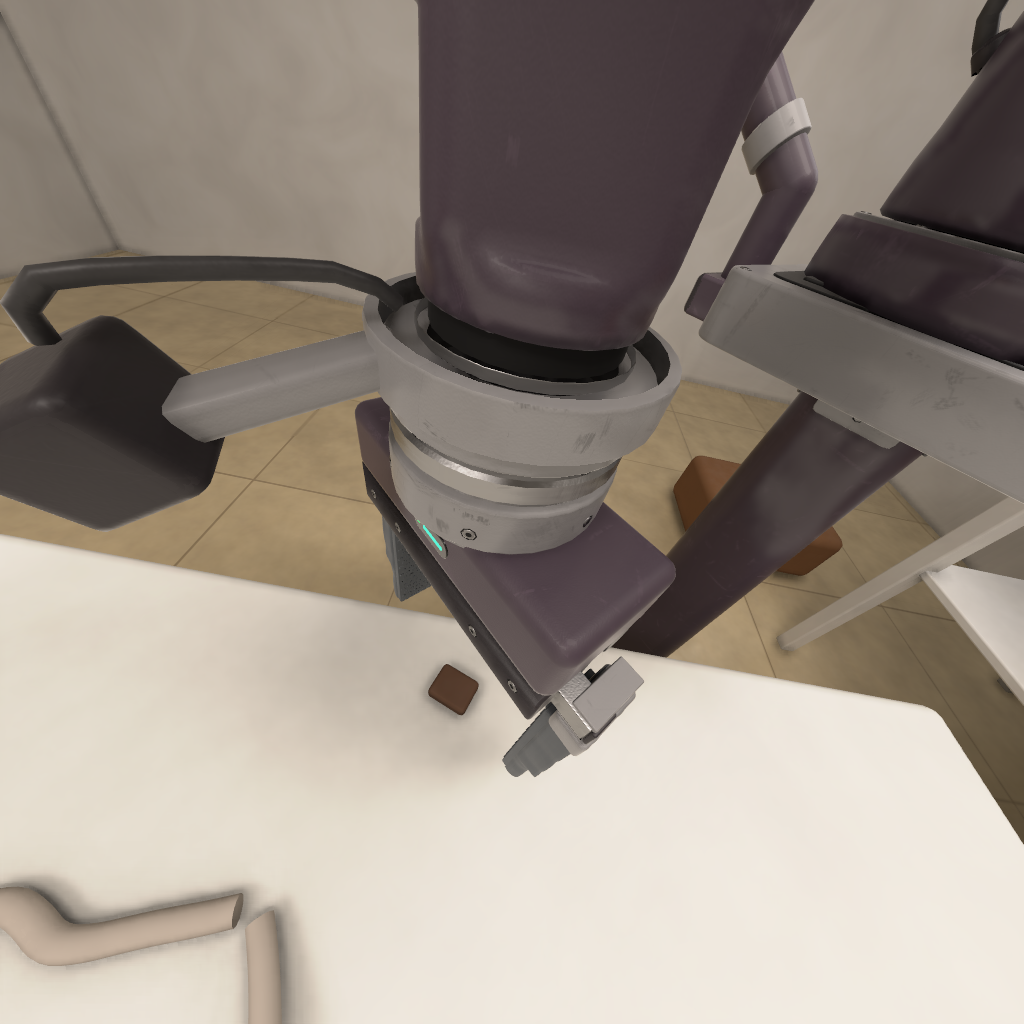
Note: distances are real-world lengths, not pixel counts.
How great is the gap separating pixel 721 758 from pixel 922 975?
0.131 metres

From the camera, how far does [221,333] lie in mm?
1892

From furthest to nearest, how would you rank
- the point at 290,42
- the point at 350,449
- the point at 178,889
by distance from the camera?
the point at 290,42
the point at 350,449
the point at 178,889

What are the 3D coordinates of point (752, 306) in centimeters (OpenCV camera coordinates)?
(10.3, -8.8, 15.6)

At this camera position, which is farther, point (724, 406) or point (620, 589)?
point (724, 406)

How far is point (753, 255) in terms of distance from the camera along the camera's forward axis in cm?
23.6

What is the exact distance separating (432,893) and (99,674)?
0.248m

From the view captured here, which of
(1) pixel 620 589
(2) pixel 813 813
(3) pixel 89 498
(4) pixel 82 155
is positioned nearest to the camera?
(3) pixel 89 498

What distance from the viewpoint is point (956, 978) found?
0.691 ft

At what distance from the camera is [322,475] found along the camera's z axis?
4.437 feet

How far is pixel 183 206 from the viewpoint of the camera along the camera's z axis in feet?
7.061

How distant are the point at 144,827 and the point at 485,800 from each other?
0.182 m

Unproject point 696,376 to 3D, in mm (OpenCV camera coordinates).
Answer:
(1287, -945, 2542)

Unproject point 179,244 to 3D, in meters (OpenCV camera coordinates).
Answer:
(-2.096, -1.686, 2.297)

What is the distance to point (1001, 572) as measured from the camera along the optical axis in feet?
5.170

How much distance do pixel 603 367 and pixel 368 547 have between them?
121.6cm

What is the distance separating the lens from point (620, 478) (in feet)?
5.470

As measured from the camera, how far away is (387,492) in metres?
0.131

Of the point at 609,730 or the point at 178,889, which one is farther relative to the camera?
the point at 609,730

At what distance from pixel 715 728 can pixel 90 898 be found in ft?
1.232

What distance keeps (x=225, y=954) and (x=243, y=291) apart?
304.1cm

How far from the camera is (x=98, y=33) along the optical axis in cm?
170.5
